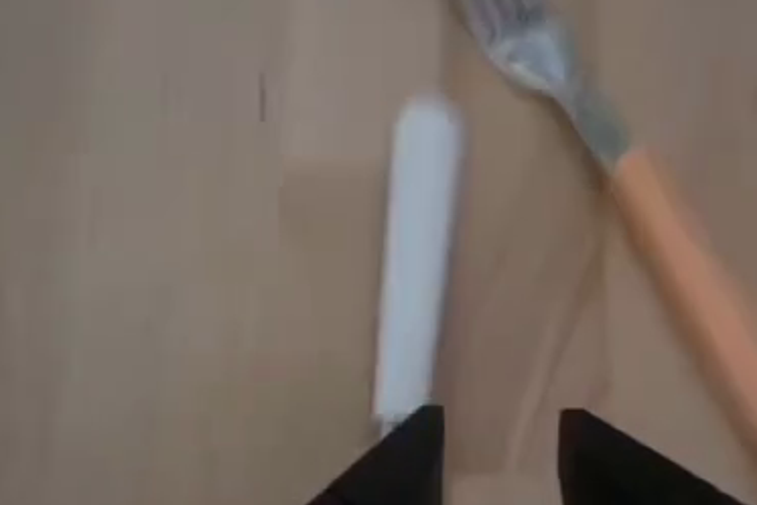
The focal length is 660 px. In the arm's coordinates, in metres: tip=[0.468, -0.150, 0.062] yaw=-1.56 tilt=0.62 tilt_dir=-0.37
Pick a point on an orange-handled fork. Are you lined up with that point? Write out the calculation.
Orange-handled fork: at (691, 307)
Spot straight below the gripper: (429, 457)
Error right in the image ≈ 0.078 m
Error up in the image ≈ 0.044 m
Image right, in the arm's axes = (cos(yaw), sin(yaw)) = (cos(-1.56), sin(-1.56)) = (0.011, -1.000)
Image up, in the arm's axes = (-sin(yaw), cos(yaw)) = (1.000, 0.011)
Move = error right × image right + error up × image up = 0.078 × (0.011, -1.000) + 0.044 × (1.000, 0.011) = (0.045, -0.078) m
Goal = tip + move = (0.468, -0.150) + (0.045, -0.078) = (0.513, -0.228) m
Distance to move = √(0.045² + (-0.078)²) = 0.090 m
Lined up (within 0.02 m)? 0.090 ≥ 0.02, so no
